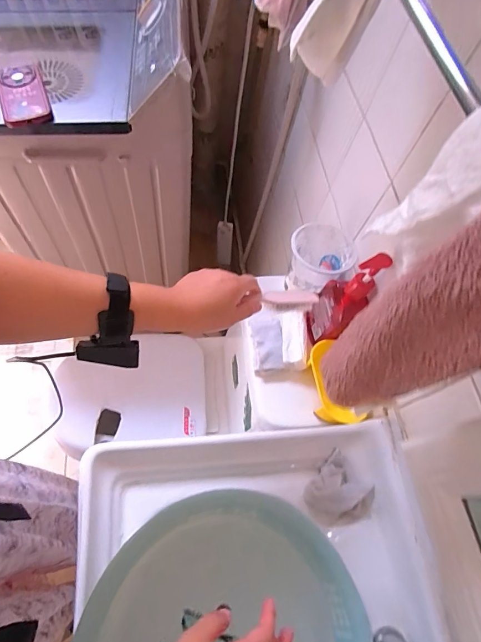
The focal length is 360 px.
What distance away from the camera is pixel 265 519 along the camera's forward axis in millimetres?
522

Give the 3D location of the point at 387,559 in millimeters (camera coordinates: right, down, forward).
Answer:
(213, 352, 540)

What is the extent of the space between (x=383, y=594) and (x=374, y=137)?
28.91 inches

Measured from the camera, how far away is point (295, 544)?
1.739ft

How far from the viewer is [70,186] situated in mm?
783

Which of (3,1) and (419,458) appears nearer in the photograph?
(419,458)

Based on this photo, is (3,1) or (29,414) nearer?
(3,1)

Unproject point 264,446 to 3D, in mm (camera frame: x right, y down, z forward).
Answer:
(36, 206, 591)

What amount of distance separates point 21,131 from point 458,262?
77.3 centimetres

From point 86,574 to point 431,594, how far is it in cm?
46.6

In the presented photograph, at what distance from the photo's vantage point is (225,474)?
1.923 ft

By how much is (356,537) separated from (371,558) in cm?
3.1

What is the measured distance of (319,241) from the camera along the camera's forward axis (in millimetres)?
746

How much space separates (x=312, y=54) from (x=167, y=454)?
1.788ft

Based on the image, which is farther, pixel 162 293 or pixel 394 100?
pixel 394 100

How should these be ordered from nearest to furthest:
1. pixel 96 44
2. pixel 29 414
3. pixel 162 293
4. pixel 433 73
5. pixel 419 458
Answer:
pixel 419 458 < pixel 162 293 < pixel 433 73 < pixel 96 44 < pixel 29 414

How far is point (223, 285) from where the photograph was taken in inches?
17.33

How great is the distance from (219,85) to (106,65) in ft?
2.779

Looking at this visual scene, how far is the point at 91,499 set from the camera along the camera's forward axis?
1.691 ft

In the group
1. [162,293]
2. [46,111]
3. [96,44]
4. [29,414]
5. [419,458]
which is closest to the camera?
[419,458]

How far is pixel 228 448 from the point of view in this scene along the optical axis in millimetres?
579

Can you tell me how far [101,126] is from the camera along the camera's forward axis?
67.0 centimetres

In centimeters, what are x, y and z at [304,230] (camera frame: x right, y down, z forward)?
(11.9, -17.2, 72.3)
